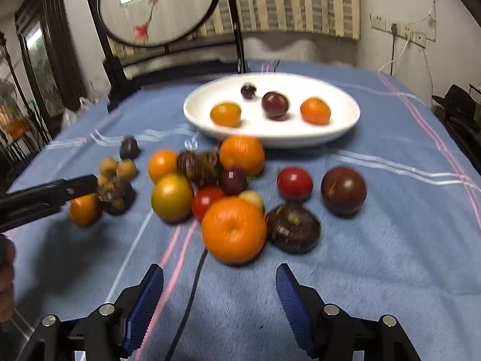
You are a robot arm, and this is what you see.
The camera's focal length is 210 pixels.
**Can you estimate how wide the large orange actually is? Answer in centimeters.**
4.3 cm

**How far is the large orange from me, looking through this camera? Answer in centimeters.**
13.4 cm

